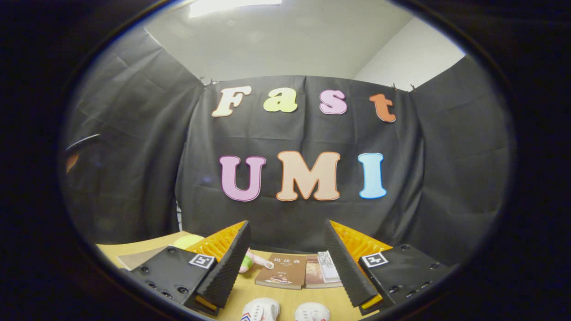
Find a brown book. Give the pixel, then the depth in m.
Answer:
[281, 272], 0.434 m

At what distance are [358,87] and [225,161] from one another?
1200mm

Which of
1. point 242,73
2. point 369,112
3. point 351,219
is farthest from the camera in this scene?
point 242,73

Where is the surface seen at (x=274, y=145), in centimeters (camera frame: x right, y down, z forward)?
(-7.2, -11.5, 97.1)

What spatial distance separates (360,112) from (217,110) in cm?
110.9

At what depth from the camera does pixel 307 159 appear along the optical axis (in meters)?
0.912

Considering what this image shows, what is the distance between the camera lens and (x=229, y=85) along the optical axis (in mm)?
1206

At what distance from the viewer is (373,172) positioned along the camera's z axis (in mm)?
816

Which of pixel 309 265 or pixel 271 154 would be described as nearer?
pixel 309 265

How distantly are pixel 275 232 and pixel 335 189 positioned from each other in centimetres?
46.6

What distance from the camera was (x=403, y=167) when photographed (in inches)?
29.97

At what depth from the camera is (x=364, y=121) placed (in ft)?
2.983

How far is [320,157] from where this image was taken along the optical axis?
2.954ft

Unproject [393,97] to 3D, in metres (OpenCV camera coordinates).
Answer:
(0.884, -0.611, 0.912)

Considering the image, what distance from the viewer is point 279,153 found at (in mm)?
949

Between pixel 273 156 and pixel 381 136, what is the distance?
2.427ft

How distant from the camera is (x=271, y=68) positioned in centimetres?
149.9

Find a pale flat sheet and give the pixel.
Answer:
[137,257]
